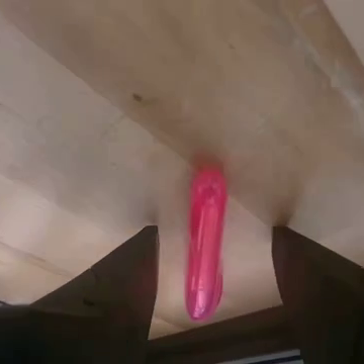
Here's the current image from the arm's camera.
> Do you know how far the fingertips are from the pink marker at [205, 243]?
1.0 cm away.
